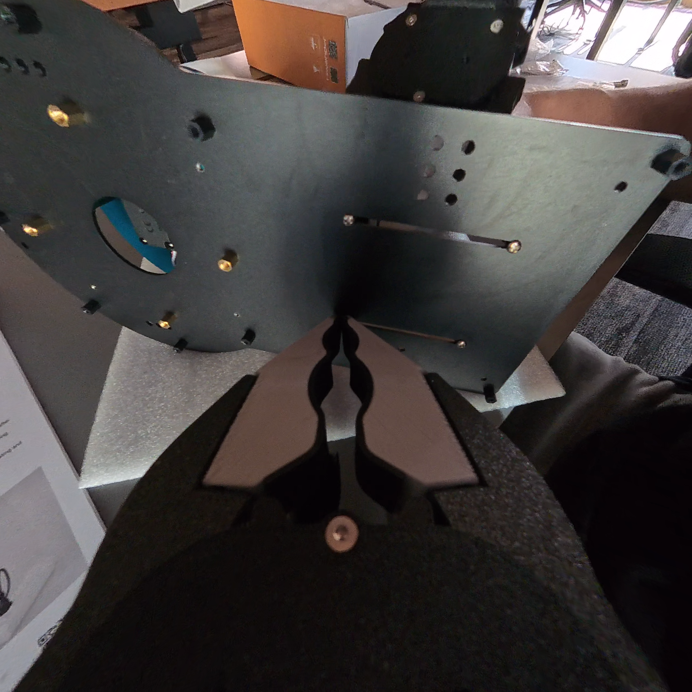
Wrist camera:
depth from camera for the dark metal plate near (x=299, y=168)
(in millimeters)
About 109 millimeters.

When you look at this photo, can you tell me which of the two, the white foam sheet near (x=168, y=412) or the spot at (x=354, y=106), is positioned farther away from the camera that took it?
The white foam sheet near (x=168, y=412) lies farther out.

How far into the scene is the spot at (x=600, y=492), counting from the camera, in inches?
Close to 8.6 inches.

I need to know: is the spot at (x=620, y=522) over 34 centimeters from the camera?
Nope.

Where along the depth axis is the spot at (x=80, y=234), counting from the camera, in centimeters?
Close to 13.7 centimeters.

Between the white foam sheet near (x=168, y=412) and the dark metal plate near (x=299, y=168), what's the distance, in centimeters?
It comes to 16.0 centimeters.

